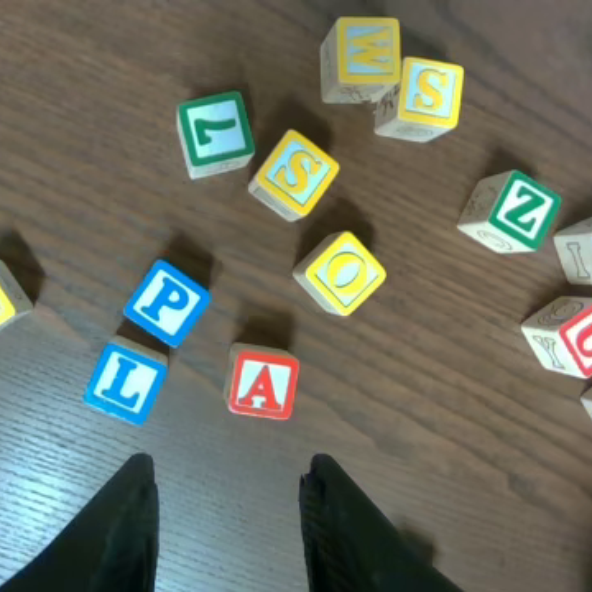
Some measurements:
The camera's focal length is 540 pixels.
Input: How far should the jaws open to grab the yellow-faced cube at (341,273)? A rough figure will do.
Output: ~3 cm
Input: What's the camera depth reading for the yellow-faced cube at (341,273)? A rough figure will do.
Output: ~25 cm
